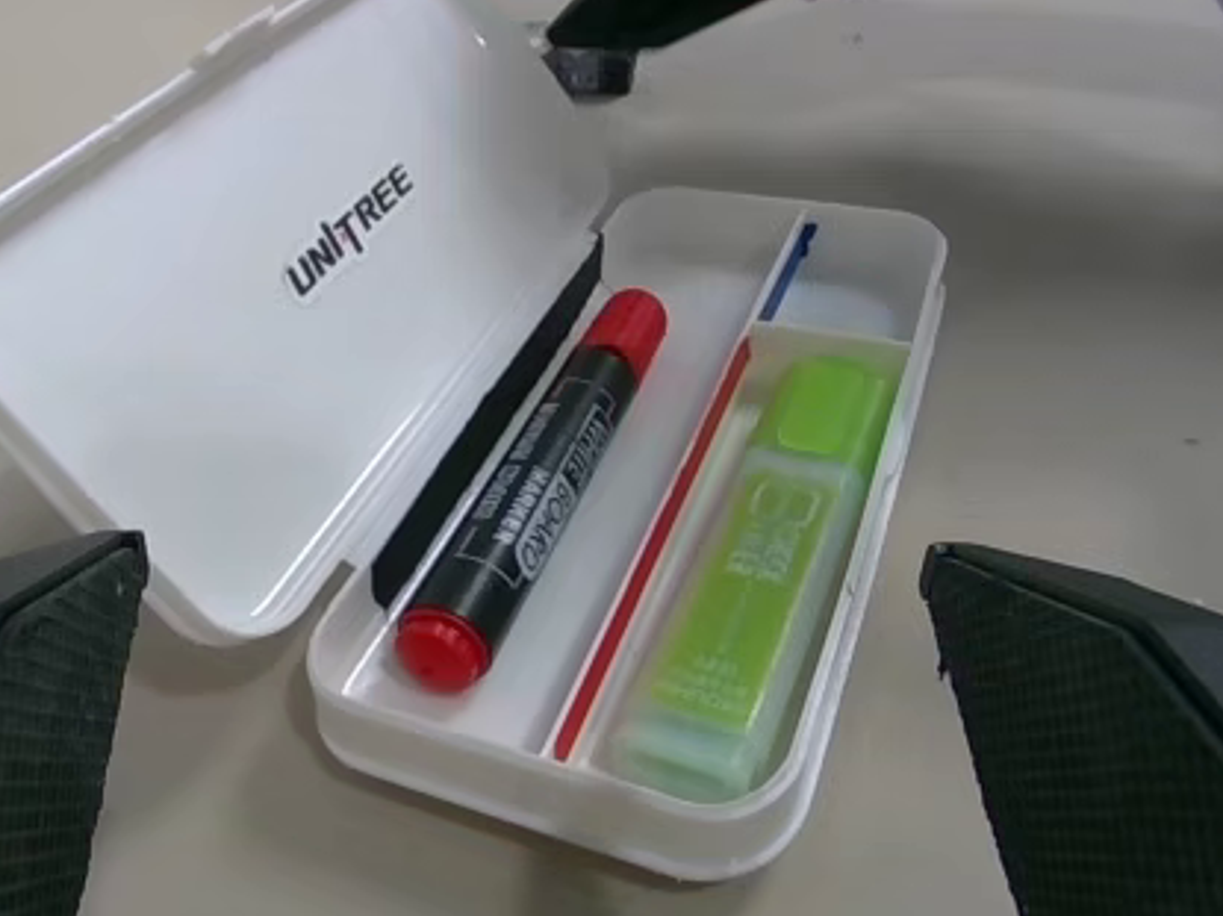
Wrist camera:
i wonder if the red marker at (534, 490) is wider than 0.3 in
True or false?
True
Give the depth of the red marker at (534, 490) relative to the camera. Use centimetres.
The depth is 23.6 cm.
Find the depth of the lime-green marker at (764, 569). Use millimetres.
208 mm, roughly.
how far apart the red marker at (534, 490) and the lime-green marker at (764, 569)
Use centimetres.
~5.1 cm
